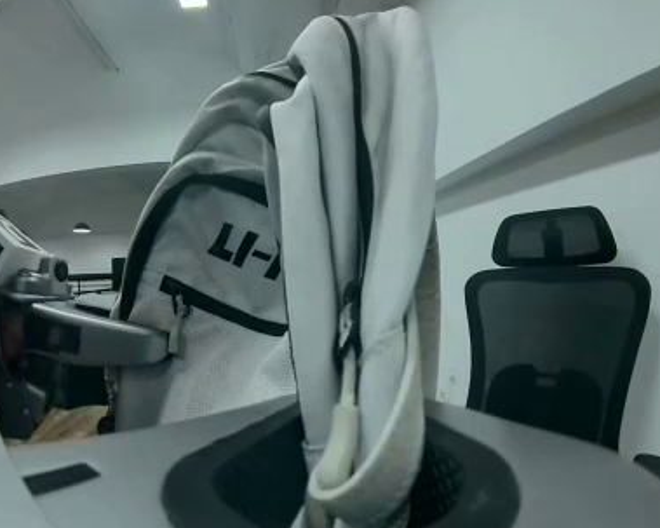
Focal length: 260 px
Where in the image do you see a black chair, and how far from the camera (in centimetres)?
(556,345), 55.5 cm
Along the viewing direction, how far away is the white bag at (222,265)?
about 20.4 cm
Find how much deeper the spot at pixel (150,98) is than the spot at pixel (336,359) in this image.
about 195.4 cm
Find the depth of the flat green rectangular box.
This photo doesn't show any flat green rectangular box.
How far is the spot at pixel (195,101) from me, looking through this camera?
about 221.7 cm
